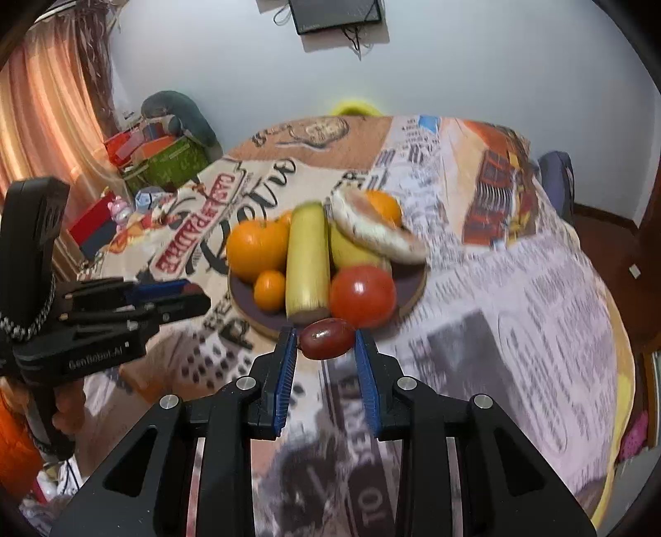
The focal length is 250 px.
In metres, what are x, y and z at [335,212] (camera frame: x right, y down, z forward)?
(0.011, -0.053, 0.220)

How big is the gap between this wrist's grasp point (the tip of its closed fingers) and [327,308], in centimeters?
5.7

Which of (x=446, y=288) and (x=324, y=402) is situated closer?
(x=324, y=402)

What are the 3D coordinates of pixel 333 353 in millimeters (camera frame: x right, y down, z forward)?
(5, 37, 115)

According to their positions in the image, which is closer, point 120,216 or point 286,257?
point 286,257

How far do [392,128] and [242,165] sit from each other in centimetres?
32.5

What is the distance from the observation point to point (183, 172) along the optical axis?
4.274 ft

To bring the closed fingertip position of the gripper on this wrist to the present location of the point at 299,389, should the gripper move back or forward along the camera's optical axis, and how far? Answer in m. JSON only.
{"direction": "forward", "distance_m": 0.044}

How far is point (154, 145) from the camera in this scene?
110.0 centimetres

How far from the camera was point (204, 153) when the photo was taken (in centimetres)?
142.0

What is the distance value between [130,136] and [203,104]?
0.560m

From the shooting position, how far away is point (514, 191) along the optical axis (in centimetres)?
28.2

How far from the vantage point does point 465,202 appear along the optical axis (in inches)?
11.14

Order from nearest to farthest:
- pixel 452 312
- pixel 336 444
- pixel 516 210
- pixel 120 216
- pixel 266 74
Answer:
pixel 336 444 < pixel 452 312 < pixel 516 210 < pixel 120 216 < pixel 266 74

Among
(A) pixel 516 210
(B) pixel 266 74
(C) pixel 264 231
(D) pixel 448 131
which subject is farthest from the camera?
(B) pixel 266 74

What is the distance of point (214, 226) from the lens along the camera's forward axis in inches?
13.58

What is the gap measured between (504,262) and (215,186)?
47.9 centimetres

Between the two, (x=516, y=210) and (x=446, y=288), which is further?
(x=516, y=210)

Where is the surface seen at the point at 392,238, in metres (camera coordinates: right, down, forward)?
(0.057, -0.029, 0.203)

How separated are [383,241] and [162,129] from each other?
5.369 feet

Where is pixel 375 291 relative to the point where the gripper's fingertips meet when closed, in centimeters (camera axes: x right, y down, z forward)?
(3.3, -2.5, 3.6)

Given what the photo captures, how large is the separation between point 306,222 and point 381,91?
1.148 m

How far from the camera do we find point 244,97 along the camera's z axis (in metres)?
1.136

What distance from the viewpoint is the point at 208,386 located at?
0.611ft

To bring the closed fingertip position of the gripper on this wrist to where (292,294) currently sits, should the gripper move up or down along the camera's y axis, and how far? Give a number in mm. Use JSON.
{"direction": "up", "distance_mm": 21}

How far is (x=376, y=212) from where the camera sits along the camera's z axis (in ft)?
0.757

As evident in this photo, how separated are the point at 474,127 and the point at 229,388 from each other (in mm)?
557
